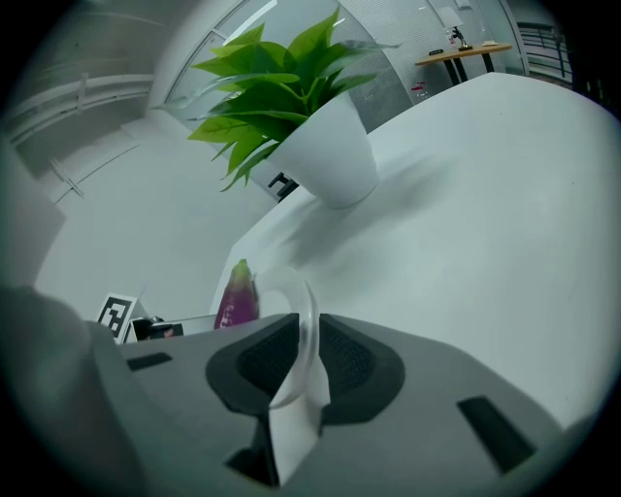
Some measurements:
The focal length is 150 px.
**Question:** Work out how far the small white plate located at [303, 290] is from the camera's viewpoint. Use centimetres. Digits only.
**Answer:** 14.1

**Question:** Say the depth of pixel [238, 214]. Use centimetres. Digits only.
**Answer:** 164.7

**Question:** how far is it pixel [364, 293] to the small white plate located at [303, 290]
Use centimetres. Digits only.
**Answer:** 6.2

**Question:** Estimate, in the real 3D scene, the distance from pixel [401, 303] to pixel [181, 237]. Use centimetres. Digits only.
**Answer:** 157.5

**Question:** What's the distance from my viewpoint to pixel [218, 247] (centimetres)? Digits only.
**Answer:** 135.2

